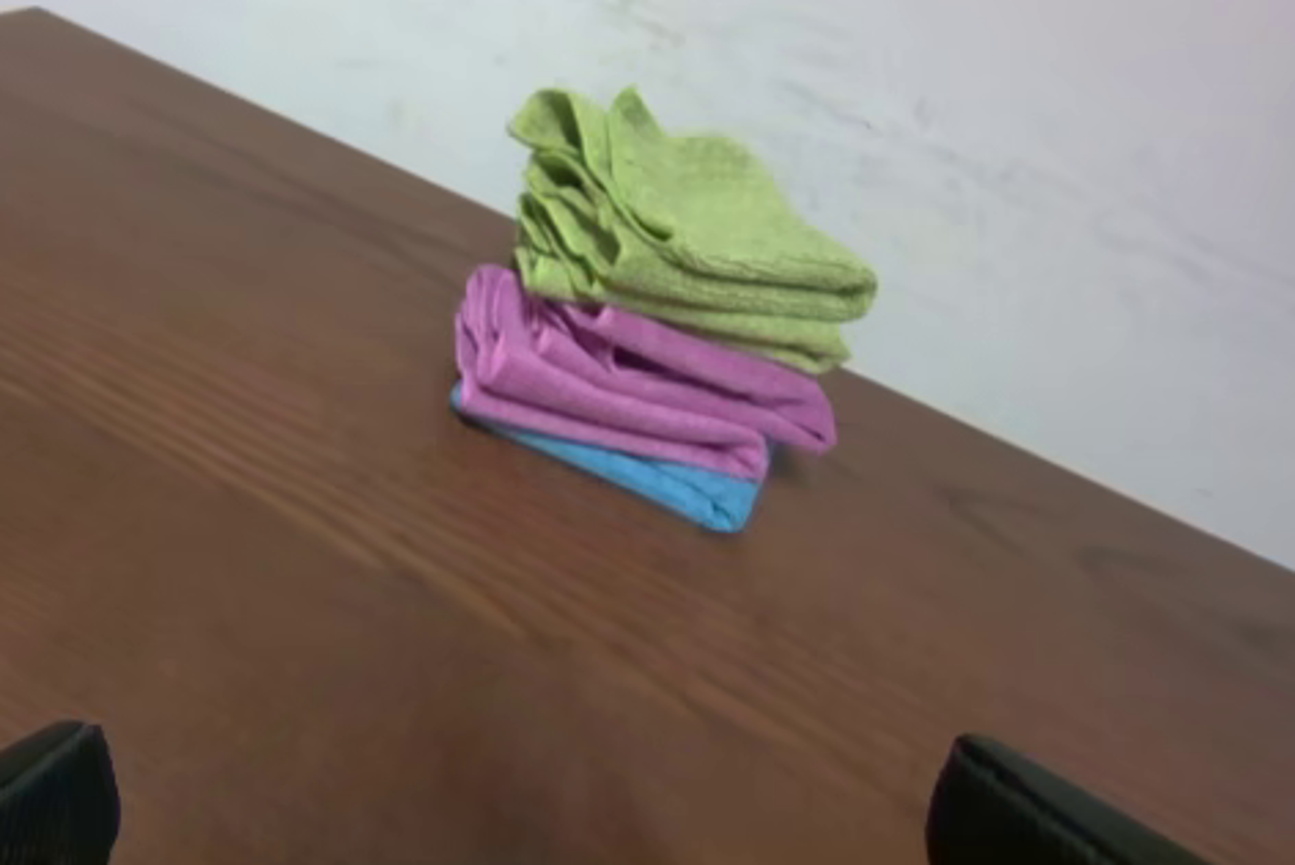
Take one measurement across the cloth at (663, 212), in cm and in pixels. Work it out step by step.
Physical size ≈ 17.3 cm
Endpoints: (526, 174), (874, 273)
Size in the image = √((874 − 526)² + (273 − 174)²) = 362 px
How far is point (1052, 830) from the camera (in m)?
0.075
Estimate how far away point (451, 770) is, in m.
0.296
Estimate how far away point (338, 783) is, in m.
0.281
